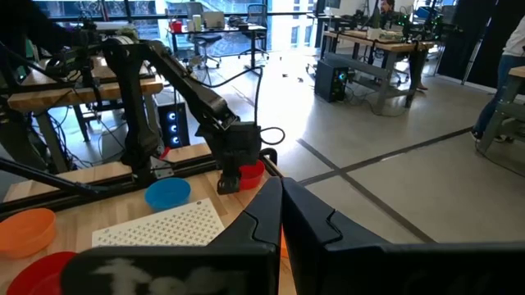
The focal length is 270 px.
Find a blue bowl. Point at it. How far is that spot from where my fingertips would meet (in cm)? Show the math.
Where the fingertips would meet: pixel (287, 191), depth ≈ 10.9 cm
Blue bowl: pixel (168, 192), depth ≈ 74.9 cm
Forward = object depth - fingertip depth = 74.9 - 10.9 = 64.0 cm
Right of the fingertips ≈ -27.2 cm
Down from the fingertips ≈ 11.0 cm
Total distance = sqrt(forward^2 + right^2 + down^2) = sqrt(64.0^2 + (-27.2)^2 + 11.0^2) = 70.4 cm
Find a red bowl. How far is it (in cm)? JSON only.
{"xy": [252, 172], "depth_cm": 83.8}
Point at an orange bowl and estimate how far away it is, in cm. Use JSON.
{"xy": [28, 230], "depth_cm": 61.8}
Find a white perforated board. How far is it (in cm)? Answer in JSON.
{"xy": [186, 225], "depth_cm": 49.2}
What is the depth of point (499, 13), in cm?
388.7
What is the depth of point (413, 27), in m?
3.07
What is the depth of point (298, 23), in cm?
542.3
